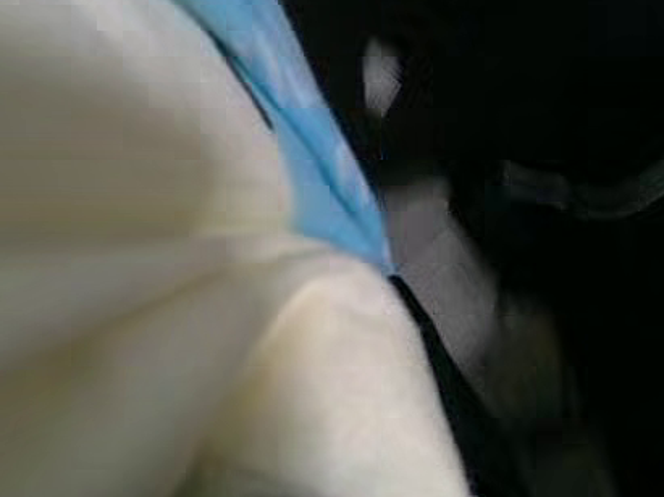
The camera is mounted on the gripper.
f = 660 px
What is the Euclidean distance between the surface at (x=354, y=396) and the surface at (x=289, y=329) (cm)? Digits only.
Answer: 1.0
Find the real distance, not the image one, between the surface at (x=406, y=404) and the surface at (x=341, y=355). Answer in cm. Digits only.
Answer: 0.7
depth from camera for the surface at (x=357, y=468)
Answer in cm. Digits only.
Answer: 6.0
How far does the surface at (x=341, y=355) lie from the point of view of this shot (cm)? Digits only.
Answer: 6.4
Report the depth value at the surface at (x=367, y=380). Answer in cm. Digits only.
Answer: 6.3
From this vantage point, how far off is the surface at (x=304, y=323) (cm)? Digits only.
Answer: 6.6
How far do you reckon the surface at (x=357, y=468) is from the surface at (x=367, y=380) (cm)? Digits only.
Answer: 0.8
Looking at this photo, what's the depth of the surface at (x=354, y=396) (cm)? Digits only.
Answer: 6.2
